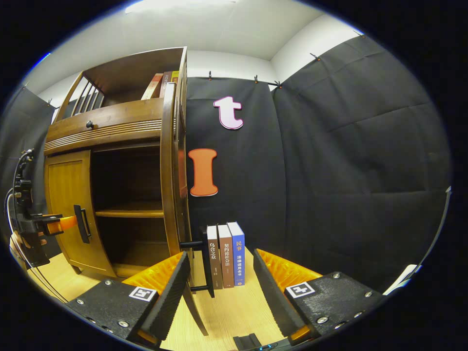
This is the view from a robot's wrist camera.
foreground pick, the spot at 201,190 vs the black cloth wall at 340,171:
the black cloth wall at 340,171
the spot at 196,266 z-depth:
61.4 centimeters
depth of the spot at 259,110:
105.7 centimeters
distance from the spot at 344,227 to the black cloth wall at 340,171:
32.1 centimeters
farthest of the spot at 347,155 and the spot at 262,238:
the spot at 262,238
